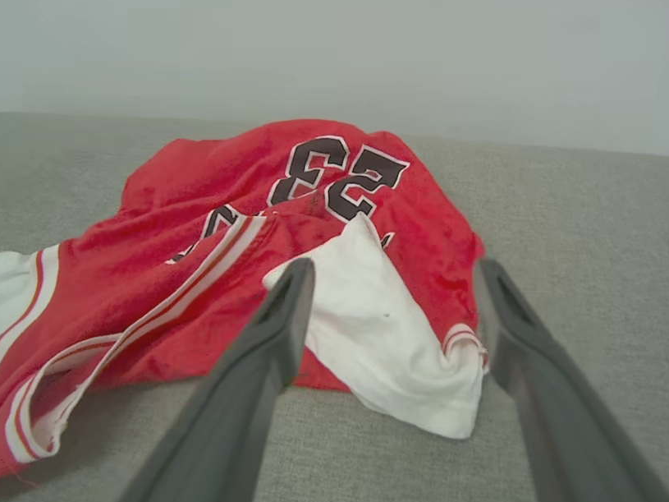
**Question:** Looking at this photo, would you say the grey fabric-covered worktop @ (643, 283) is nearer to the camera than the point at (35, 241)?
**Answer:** Yes

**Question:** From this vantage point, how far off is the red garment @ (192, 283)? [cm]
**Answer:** 24.5 cm

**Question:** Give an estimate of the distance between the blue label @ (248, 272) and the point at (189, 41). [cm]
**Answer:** No blue label in this image

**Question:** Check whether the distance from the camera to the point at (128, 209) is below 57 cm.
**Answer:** Yes

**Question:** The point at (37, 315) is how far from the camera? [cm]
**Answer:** 26.7 cm

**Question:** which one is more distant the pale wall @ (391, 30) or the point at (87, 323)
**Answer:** The pale wall @ (391, 30)

